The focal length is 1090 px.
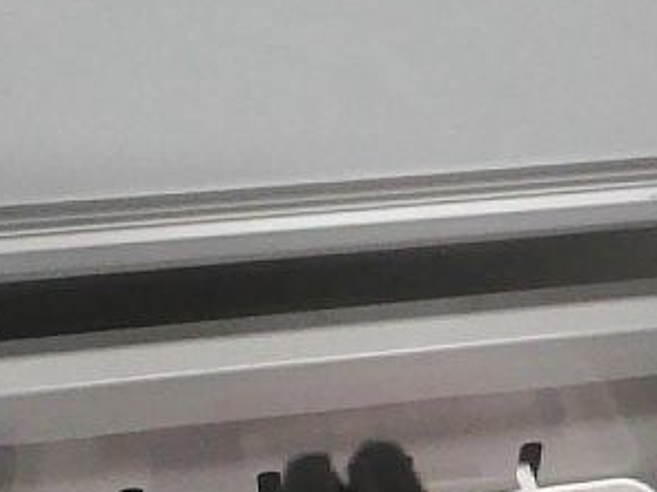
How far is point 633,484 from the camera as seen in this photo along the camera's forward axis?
33.7 cm

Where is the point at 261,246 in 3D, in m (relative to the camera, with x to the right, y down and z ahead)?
(-0.016, 0.000, 0.260)

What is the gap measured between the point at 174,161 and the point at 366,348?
77mm

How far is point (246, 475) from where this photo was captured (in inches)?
12.86

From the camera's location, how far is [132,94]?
0.233 m

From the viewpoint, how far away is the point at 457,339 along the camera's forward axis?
11.43 inches

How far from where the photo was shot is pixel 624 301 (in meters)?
0.297

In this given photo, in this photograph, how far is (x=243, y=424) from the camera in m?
0.310

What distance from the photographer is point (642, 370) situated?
306mm

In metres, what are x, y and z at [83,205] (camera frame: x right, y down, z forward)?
(-0.056, -0.009, 0.250)

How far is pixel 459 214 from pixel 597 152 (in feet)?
0.119

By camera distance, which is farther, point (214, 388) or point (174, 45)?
point (214, 388)

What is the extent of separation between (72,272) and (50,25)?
6.4 cm

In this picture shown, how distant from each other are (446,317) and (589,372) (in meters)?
0.045

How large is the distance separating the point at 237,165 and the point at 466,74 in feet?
0.183

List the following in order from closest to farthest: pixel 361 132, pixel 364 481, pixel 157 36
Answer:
1. pixel 364 481
2. pixel 157 36
3. pixel 361 132

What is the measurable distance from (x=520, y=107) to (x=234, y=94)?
6.6 centimetres

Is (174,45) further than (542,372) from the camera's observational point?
No

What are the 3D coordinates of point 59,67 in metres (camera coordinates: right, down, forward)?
(-0.056, -0.037, 0.227)

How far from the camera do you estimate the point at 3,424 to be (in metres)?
0.287

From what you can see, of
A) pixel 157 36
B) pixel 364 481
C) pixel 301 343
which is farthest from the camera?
pixel 301 343

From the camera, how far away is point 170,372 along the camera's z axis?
11.15 inches

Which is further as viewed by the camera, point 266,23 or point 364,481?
point 266,23
